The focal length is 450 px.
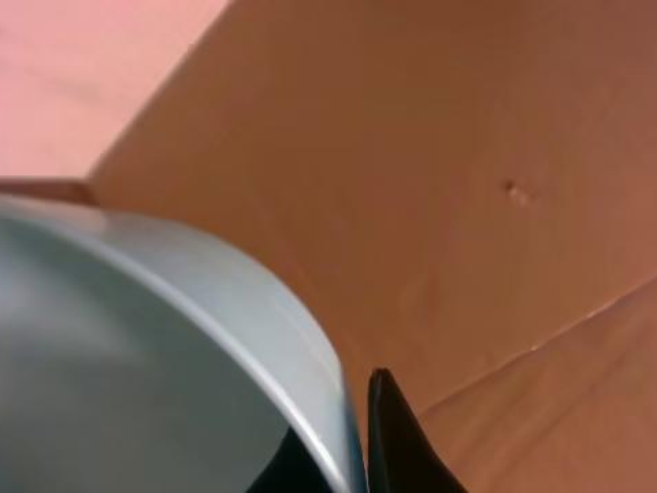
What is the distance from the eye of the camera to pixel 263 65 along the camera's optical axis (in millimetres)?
407

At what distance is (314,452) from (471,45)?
34.4 cm

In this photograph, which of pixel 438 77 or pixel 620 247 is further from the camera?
pixel 438 77

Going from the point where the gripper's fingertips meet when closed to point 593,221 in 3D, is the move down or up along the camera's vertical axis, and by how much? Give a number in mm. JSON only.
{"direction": "up", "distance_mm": 53}

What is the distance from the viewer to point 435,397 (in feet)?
1.263

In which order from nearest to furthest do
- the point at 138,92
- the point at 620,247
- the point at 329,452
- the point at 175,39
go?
the point at 329,452
the point at 620,247
the point at 175,39
the point at 138,92

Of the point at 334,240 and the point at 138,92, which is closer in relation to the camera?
the point at 334,240

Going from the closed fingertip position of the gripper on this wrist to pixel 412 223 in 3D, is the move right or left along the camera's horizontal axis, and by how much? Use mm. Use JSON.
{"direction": "right", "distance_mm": 65}

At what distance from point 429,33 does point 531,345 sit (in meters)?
0.262

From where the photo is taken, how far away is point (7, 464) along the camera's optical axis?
0.135 meters

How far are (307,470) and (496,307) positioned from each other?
1.067ft

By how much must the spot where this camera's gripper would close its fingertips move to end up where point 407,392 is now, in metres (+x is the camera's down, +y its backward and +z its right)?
(0.097, -0.301, 0.065)

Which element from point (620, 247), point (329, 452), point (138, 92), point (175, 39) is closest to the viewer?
point (329, 452)

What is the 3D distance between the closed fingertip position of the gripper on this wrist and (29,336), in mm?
93

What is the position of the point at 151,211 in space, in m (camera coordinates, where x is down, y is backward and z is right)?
(-0.037, -0.484, -0.187)

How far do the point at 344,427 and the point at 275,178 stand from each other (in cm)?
36.2

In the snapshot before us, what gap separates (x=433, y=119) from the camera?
35.2cm

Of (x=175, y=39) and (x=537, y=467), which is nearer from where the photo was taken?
(x=537, y=467)

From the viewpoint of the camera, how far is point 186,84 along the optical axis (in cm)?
44.4

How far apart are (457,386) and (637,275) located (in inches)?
6.52

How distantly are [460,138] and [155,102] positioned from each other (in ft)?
1.016

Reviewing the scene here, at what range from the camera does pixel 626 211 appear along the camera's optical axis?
1.002 ft

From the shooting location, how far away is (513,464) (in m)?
0.365

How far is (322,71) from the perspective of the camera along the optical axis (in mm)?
384

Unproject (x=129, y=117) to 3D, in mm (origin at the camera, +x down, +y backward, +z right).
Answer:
(-132, -466, -203)

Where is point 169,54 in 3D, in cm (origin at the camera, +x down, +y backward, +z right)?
(-17.9, -42.1, -14.8)

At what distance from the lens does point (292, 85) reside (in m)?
0.398
